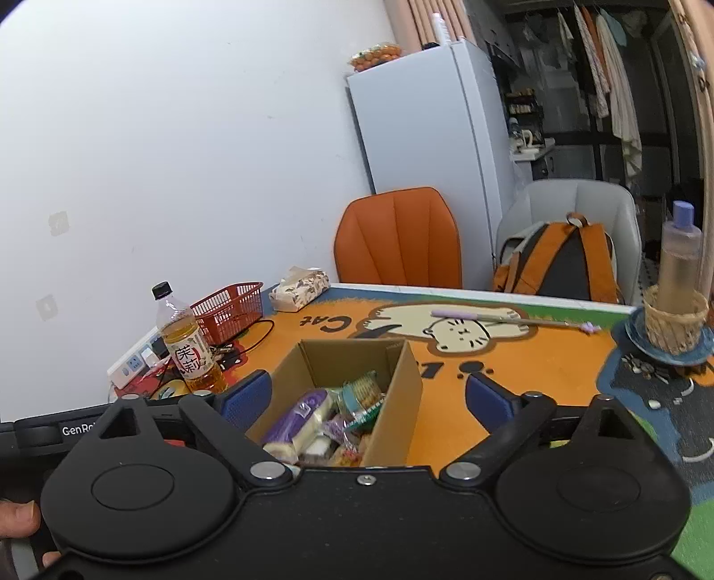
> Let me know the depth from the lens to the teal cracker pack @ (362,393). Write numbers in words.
thirty-five centimetres
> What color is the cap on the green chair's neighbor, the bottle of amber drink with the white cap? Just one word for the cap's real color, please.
Black
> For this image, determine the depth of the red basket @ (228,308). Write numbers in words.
sixty-nine centimetres
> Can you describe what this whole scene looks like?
A two-jawed gripper is held over a table with a colorful cartoon animal cover, where an open box of packaged items sits among a bottle, a basket and other household things. Behind the table are two chairs, one with a backpack on it, and a tall pale fridge-like cabinet. Clothes hang in the area at the back right.
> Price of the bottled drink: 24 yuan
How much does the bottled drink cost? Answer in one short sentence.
The bottled drink costs 24 yuan.
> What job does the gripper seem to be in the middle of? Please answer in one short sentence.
It seems to be packing items into a box or taking them out.
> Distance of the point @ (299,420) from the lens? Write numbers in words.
thirty-four centimetres
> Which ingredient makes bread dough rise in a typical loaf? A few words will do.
Yeast, usually
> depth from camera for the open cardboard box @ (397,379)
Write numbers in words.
thirty-three centimetres
